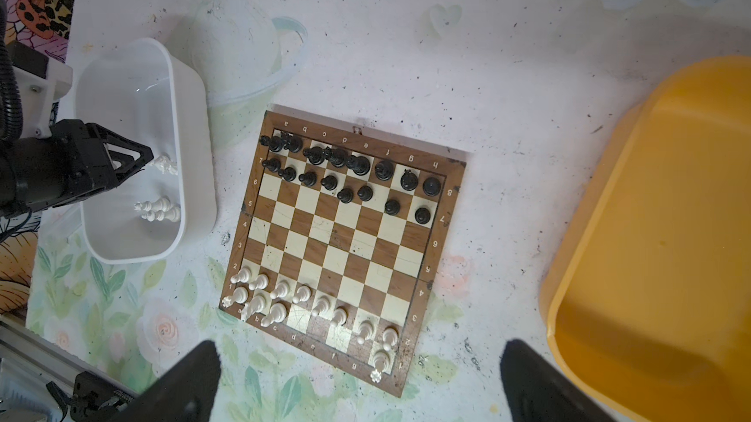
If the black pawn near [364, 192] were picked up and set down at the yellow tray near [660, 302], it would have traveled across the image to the right.
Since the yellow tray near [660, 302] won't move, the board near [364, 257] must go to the right in the image to meet it.
